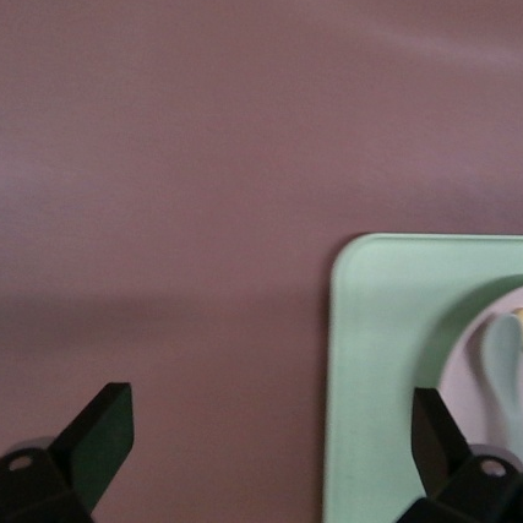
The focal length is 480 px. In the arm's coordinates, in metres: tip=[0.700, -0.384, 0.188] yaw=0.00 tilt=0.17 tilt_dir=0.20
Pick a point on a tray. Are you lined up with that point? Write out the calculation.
Tray: pixel (406, 290)
Spot straight below the gripper: (248, 307)
Offset right in the picture ≈ 0.118 m
Offset up in the picture ≈ 0.007 m
Picture right, in the arm's axes = (cos(yaw), sin(yaw)) = (cos(0.00), sin(0.00)) = (1.000, 0.000)
Picture up, in the arm's axes = (-sin(yaw), cos(yaw)) = (0.000, 1.000)
Move = offset right · picture right + offset up · picture up = 0.118 · (1.000, 0.000) + 0.007 · (0.000, 1.000) = (0.118, 0.007) m
New position = tip + move = (0.700, -0.384) + (0.118, 0.007) = (0.818, -0.377) m
Distance to move = √(0.118² + 0.007²) = 0.118 m
Lined up (within 0.02 m)? 0.118 ≥ 0.02, so no
